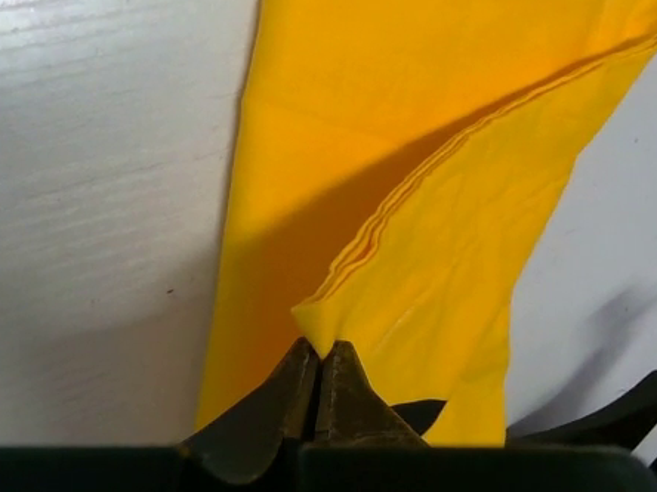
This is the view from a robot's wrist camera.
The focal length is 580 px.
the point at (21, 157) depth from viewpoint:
16 cm
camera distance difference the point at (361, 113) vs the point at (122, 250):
3 cm
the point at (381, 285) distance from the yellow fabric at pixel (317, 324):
5 cm
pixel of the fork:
no fork in view
